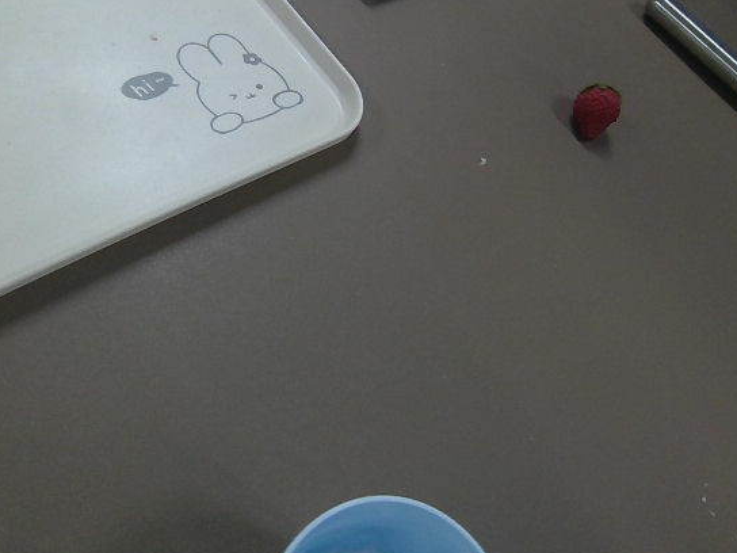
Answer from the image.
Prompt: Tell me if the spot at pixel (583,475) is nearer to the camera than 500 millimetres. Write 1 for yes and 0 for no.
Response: 1

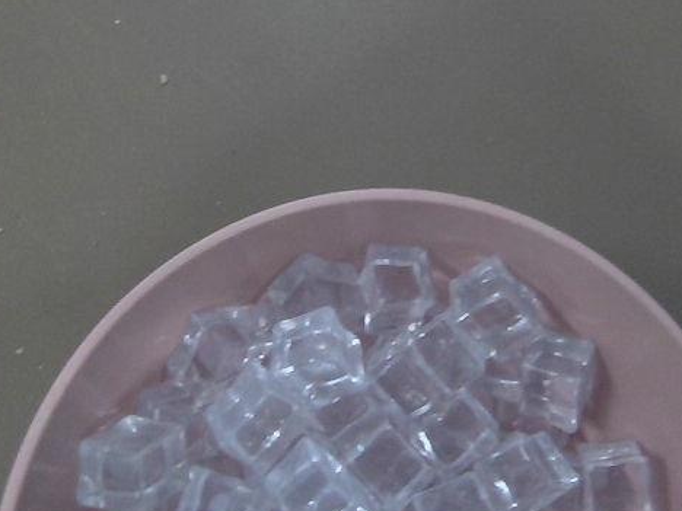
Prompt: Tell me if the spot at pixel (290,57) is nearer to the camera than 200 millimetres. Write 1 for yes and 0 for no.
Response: 0

